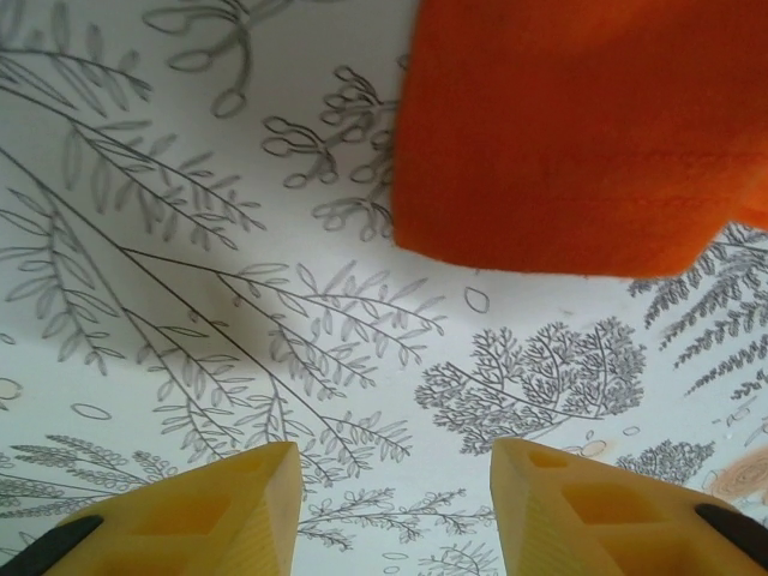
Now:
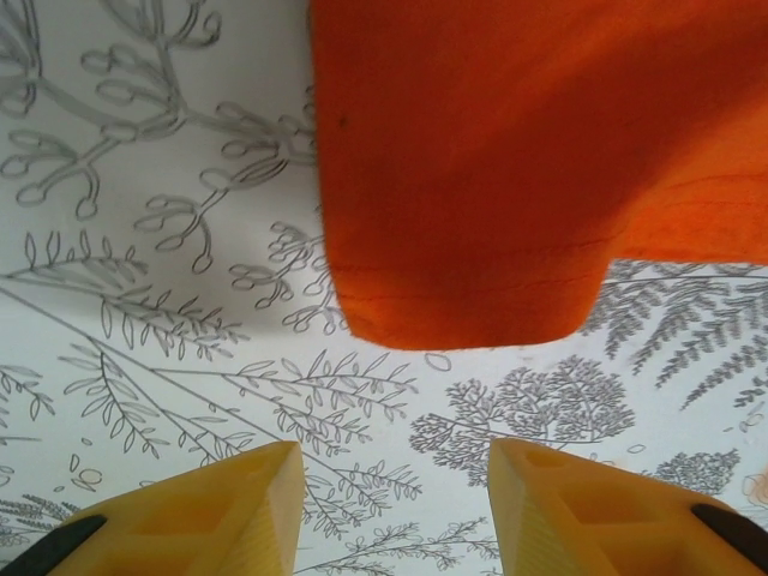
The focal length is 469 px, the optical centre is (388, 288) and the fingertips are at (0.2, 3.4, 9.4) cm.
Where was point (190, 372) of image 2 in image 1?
[174, 262]
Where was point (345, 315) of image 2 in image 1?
[393, 218]
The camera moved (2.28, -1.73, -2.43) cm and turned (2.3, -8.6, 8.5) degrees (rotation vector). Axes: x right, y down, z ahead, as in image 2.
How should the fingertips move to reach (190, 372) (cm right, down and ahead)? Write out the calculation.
Same point in image 1: (174, 262)
Lens distortion: small
With the camera's turn undone = (174, 262) rotated by (-2.3, 8.6, -8.5) degrees = (254, 307)
Shift in y = 307 - 372 = -65 px
Pixels from centre = 307 - 288 = 19 px
Depth = (focal length × move down - pixels from centre × move ahead) / shift = (469 × (-1.73) - 19 × (-2.43)) / (-65) = (-811.37 - (-46.17)) / (-65) = -765.2 / (-65) = 11.8 cm
Right of the camera = (x - centre x) × depth / focal length = (190 - 388) × 11.8 / 469 = -5.0 cm
Down from the camera = (y - centre y) × depth / focal length = (372 - 288) × 11.8 / 469 = 2.1 cm
From the fingertips = (right, down, depth) - fingertips = (-5.0, 2.1, 11.8) - (0.2, 3.4, 9.4) = (-5.2, -1.3, 2.4) cm
Is that point where the fingertips would close? no
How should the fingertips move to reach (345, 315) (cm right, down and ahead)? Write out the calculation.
Same point in image 1: (393, 218)
Lens distortion: small
With the camera's turn undone = (393, 218) rotated by (-2.3, 8.6, -8.5) degrees = (454, 231)
Shift in x = 454 - 345 = 109 px
Pixels from centre = 454 - 388 = 66 px
Depth = (focal length × move right - pixels from centre × move ahead) / shift = (469 × 2.28 - 66 × (-2.43)) / 109 = (1069.32 - (-160.38)) / 109 = 1229.7 / 109 = 11.3 cm
Right of the camera = (x - centre x) × depth / focal length = (345 - 388) × 11.3 / 469 = -1.0 cm
Down from the camera = (y - centre y) × depth / focal length = (315 - 288) × 11.3 / 469 = 0.7 cm
From the fingertips = (right, down, depth) - fingertips = (-1.0, 0.7, 11.3) - (0.2, 3.4, 9.4) = (-1.2, -2.7, 1.9) cm
Is that point where the fingertips would close? no
